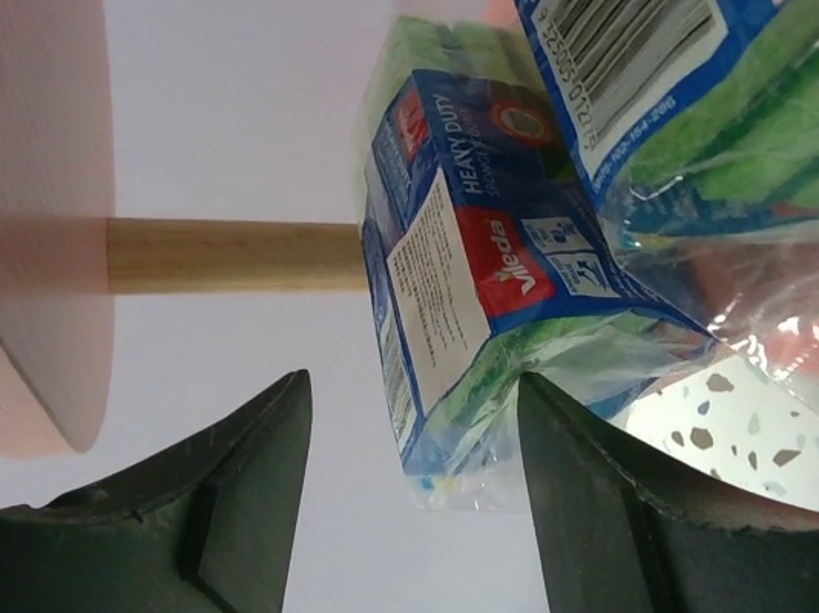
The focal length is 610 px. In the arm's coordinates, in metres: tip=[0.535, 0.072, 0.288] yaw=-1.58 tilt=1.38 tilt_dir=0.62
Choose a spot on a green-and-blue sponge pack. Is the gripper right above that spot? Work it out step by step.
Green-and-blue sponge pack: at (483, 278)
Spot straight below the gripper: (412, 389)
Error right in the image ≈ 0.027 m
Error up in the image ≈ 0.025 m
Image right, in the arm's axes = (cos(yaw), sin(yaw)) = (cos(-1.58), sin(-1.58)) = (-0.009, -1.000)
Image up, in the arm's axes = (-sin(yaw), cos(yaw)) = (1.000, -0.009)
Move = error right · image right + error up · image up = 0.027 · (-0.009, -1.000) + 0.025 · (1.000, -0.009) = (0.025, -0.027) m
Goal = tip + move = (0.535, 0.072) + (0.025, -0.027) = (0.560, 0.045) m
Length of the move = √(0.025² + (-0.027)²) = 0.037 m
Lined up (within 0.02 m)? 0.037 ≥ 0.02, so no
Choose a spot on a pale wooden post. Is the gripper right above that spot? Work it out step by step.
Pale wooden post: at (223, 255)
Spot straight below the gripper: (412, 389)
Error right in the image ≈ -0.098 m
Error up in the image ≈ 0.044 m
Image right, in the arm's axes = (cos(yaw), sin(yaw)) = (cos(-1.58), sin(-1.58)) = (-0.009, -1.000)
Image up, in the arm's axes = (-sin(yaw), cos(yaw)) = (1.000, -0.009)
Move = error right · image right + error up · image up = -0.098 · (-0.009, -1.000) + 0.044 · (1.000, -0.009) = (0.045, 0.098) m
Goal = tip + move = (0.535, 0.072) + (0.045, 0.098) = (0.580, 0.170) m
Length of the move = √(0.045² + 0.098²) = 0.108 m
Lined up (within 0.02 m)? 0.108 ≥ 0.02, so no
